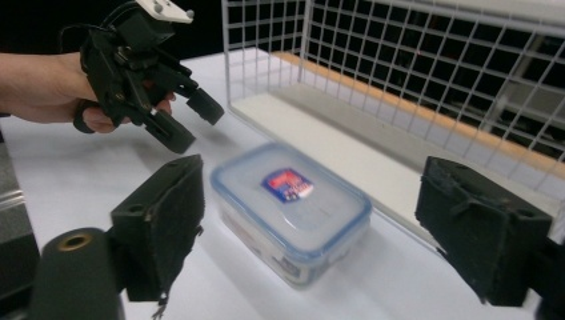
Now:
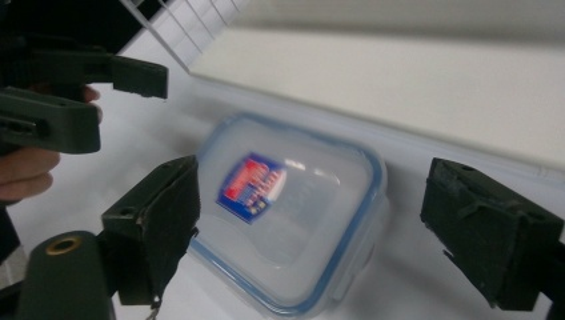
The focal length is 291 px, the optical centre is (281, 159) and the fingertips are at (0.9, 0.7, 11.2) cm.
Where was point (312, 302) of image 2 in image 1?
[316, 254]
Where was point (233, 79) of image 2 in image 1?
[268, 126]
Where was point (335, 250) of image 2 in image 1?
[334, 235]
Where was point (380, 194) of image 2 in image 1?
[367, 218]
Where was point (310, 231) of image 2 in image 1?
[322, 220]
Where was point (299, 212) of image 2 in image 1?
[317, 209]
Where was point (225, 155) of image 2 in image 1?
[269, 163]
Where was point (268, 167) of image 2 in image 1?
[301, 179]
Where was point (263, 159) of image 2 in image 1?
[298, 174]
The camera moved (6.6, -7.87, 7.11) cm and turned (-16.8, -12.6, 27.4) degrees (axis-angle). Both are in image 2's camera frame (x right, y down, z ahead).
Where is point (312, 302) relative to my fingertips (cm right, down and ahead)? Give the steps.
Match in image 1: (316, 254)
Lens distortion: small
With the camera's turn undone = (316, 254) rotated by (16.8, 12.6, -27.4) degrees = (400, 129)
Shift in y = 129 − 302 = -173 px
Pixels from centre = 129 − 159 = -30 px
Depth = (focal length × move down − pixels from centre × move ahead) ÷ shift = (291 × (-7.87) − (-30) × 7.11) ÷ (-173) = (-2290.17 − (-213.3)) ÷ (-173) = -2076.87 ÷ (-173) = 12.0 cm
Right of the camera = (x − centre x) × depth ÷ focal length = (312 − 281) × 12.0 ÷ 291 = 1.3 cm
Down from the camera = (y − centre y) × depth ÷ focal length = (302 − 159) × 12.0 ÷ 291 = 5.9 cm
From the fingertips = (right, down, depth) − fingertips = (1.3, 5.9, 12.0) − (0.9, 0.7, 11.2) = (0.4, 5.2, 0.8) cm
Would closing now pinch that exact spot? no
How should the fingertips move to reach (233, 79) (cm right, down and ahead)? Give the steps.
Match in image 1: (268, 126)
Lens distortion: small
With the camera's turn undone = (268, 126) rotated by (16.8, 12.6, -27.4) degrees = (295, 31)
Shift in x = 295 − 233 = 62 px
Pixels from centre = 295 − 281 = 14 px
Depth = (focal length × move right − pixels from centre × move ahead) ÷ shift = (291 × 6.6 − 14 × 7.11) ÷ 62 = (1920.6 − 99.54) ÷ 62 = 1821.06 ÷ 62 = 29.4 cm
Right of the camera = (x − centre x) × depth ÷ focal length = (233 − 281) × 29.4 ÷ 291 = -4.8 cm
Down from the camera = (y − centre y) × depth ÷ focal length = (79 − 159) × 29.4 ÷ 291 = -8.1 cm
From the fingertips = (right, down, depth) − fingertips = (-4.8, -8.1, 29.4) − (0.9, 0.7, 11.2) = (-5.7, -8.8, 18.2) cm
Would closing now pinch that exact spot? no
